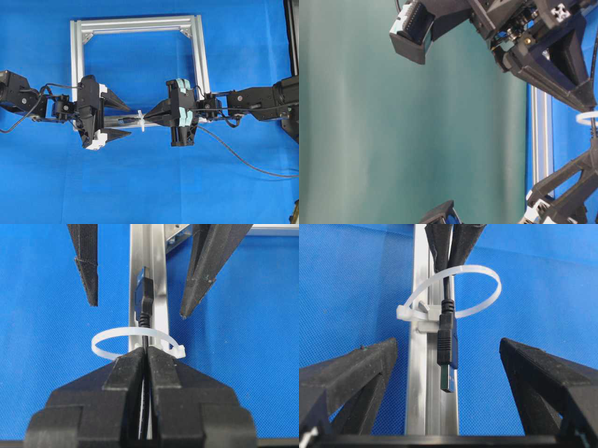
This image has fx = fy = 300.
The depth of point (173, 318) is 25.2 centimeters.
Point (99, 312) has a depth from the camera of 25.6 centimeters.
Relative to the camera, point (12, 233) sits at a depth of 29.4 centimeters.
Of point (240, 252) and point (89, 375), the one sitting further away is point (240, 252).
Along the camera's viewing axis, point (176, 426) is 7.8 centimeters out.
The distance from the camera to point (100, 236) is 29.4 centimeters.
